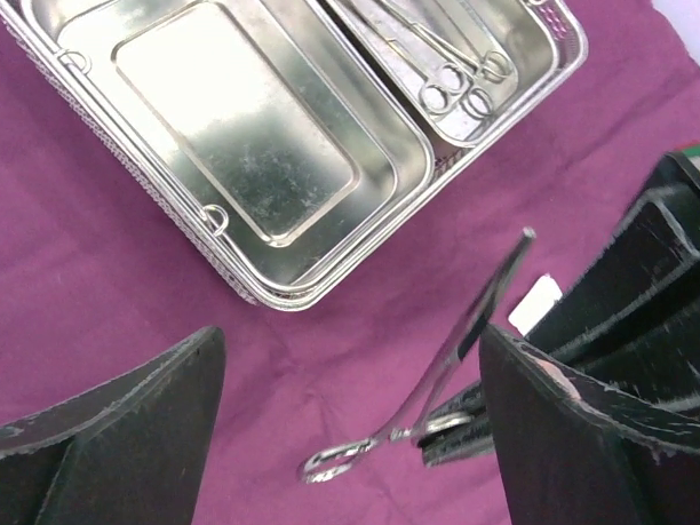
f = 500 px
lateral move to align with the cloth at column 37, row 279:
18.9 centimetres left.
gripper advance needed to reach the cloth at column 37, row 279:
10.6 centimetres.
